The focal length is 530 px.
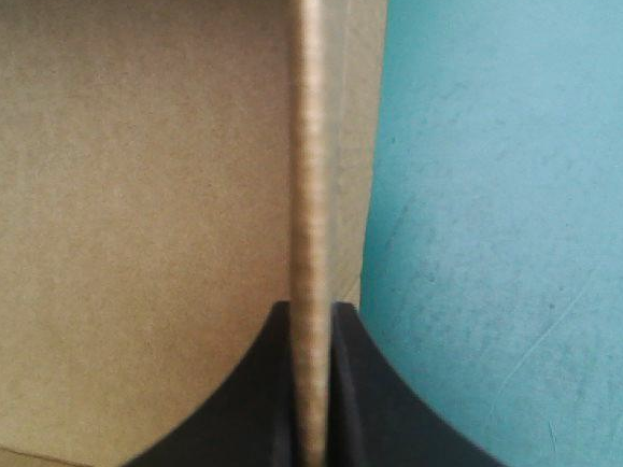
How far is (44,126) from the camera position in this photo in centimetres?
18.1

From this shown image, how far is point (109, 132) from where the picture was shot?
177 mm

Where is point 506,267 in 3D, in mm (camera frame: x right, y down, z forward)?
(94, 16, 262)

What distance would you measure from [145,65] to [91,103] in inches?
0.90

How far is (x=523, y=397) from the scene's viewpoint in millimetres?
247

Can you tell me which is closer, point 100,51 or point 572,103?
point 100,51

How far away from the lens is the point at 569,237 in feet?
0.851

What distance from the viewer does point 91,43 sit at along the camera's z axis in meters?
0.175

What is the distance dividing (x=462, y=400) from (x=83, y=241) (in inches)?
7.04

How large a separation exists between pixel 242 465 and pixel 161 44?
0.477 feet

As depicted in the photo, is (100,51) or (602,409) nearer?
(100,51)

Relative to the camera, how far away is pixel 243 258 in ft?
0.573

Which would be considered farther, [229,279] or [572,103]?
[572,103]

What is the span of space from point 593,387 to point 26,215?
0.797 ft

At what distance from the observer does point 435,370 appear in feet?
0.844

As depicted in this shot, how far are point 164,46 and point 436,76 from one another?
0.171 metres

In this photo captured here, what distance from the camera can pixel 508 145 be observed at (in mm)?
275

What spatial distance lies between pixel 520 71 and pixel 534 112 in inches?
0.99

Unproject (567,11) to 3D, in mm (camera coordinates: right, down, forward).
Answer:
(139, -121, 286)

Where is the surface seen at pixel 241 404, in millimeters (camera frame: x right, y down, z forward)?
(-10, 25, 80)

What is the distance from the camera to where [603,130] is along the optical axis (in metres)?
0.267
